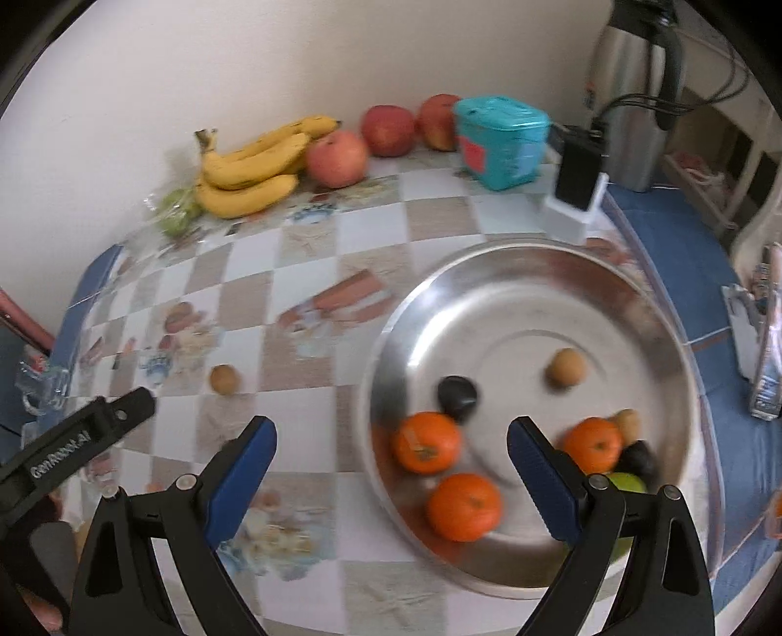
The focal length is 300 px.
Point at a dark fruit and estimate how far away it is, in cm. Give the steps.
Pixel: (457, 397)
Edges: (438, 384), (476, 409)
Size in pixels = sqrt((476 - 438)^2 + (409 - 384)^2) = 45 px
True size ≈ 2.8 cm
Depth = focal length * true size / size in pixels = 300 * 2.8 / 45 = 18.7 cm
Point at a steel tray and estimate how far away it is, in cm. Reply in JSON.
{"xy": [538, 264], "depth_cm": 20.2}
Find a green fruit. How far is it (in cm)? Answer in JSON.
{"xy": [628, 482], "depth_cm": 11.5}
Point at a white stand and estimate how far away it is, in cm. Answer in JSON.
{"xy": [567, 219], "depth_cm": 21.8}
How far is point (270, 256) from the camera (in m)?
0.29
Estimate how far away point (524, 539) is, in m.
0.14
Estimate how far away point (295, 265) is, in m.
0.27
